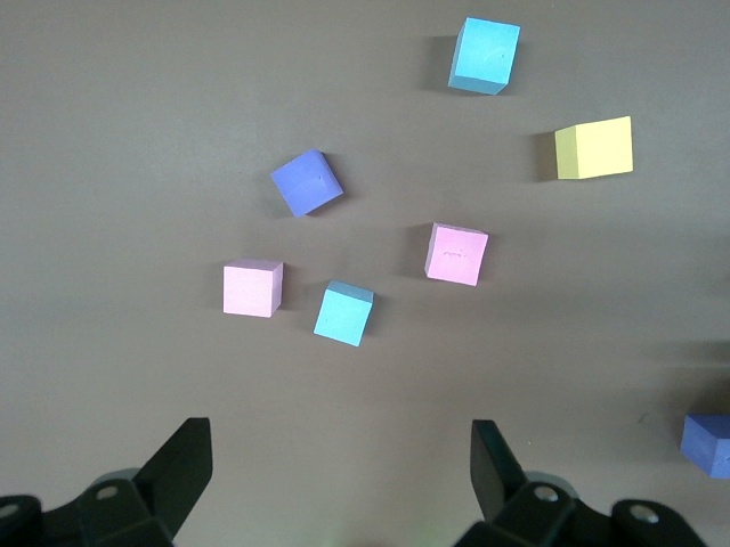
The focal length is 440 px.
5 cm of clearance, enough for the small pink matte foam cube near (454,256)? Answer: no
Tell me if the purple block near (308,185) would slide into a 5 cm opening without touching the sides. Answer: no
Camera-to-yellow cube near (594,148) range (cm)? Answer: Measured from the camera, the yellow cube near (594,148) is 49.4 cm away.
